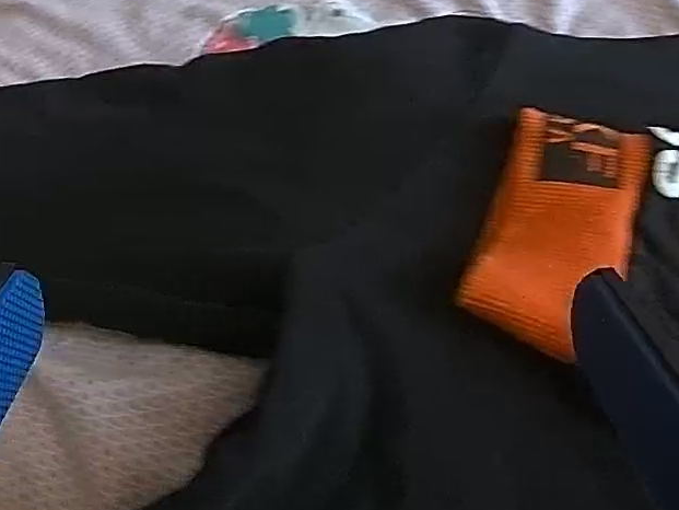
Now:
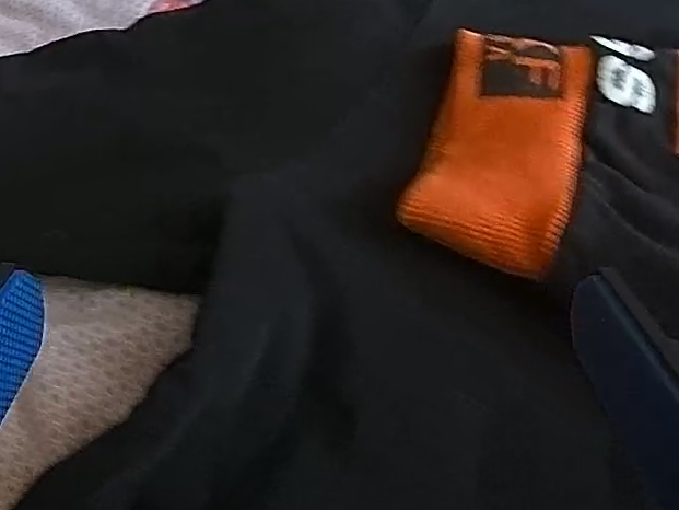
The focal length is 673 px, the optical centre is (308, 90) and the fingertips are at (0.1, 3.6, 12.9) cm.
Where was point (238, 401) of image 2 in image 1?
[294, 469]
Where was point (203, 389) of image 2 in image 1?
[261, 457]
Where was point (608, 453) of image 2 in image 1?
out of view
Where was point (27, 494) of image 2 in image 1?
out of view
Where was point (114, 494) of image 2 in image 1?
out of view
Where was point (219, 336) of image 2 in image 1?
[277, 407]
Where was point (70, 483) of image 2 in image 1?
out of view
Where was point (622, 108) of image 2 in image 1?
[673, 202]
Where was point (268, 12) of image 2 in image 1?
[328, 67]
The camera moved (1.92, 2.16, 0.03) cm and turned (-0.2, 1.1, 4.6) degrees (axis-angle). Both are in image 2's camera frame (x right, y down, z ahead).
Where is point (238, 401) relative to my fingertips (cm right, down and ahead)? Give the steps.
Match in image 1: (294, 469)
Lens distortion: too large to triangulate
Estimated depth ≈ 16.1 cm
Right of the camera ≈ -1.8 cm
Down from the camera ≈ 8.1 cm
From the fingertips = (right, down, depth) - fingertips = (-1.8, 8.1, 16.1) - (0.1, 3.6, 12.9) = (-1.9, 4.5, 3.2) cm
Is that point where the fingertips would close? no
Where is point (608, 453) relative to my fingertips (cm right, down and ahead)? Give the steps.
Match in image 1: out of view, so can't triangulate
Estimated depth ≈ 14.2 cm
Right of the camera ≈ 7.7 cm
Down from the camera ≈ 9.3 cm
From the fingertips = (right, down, depth) - fingertips = (7.7, 9.3, 14.2) - (0.1, 3.6, 12.9) = (7.6, 5.7, 1.3) cm
Is that point where the fingertips would close? no
